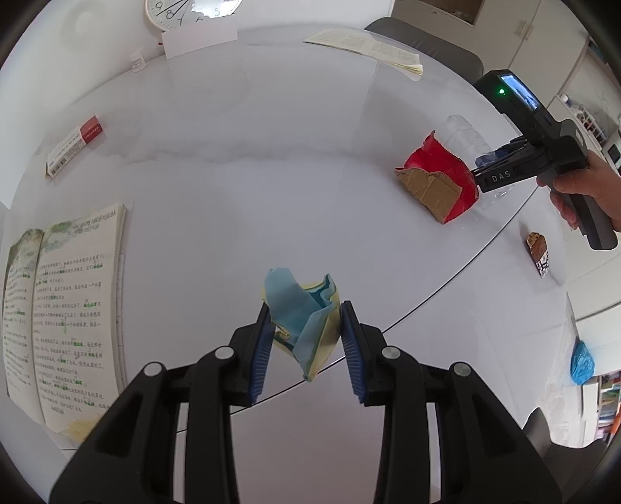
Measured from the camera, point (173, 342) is 0.165 m away.
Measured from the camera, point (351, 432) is 0.150 m away.
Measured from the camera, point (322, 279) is 0.198 m away.
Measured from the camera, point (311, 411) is 0.156 m away.
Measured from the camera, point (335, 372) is 0.170 m away.
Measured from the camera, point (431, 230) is 0.229 m away.
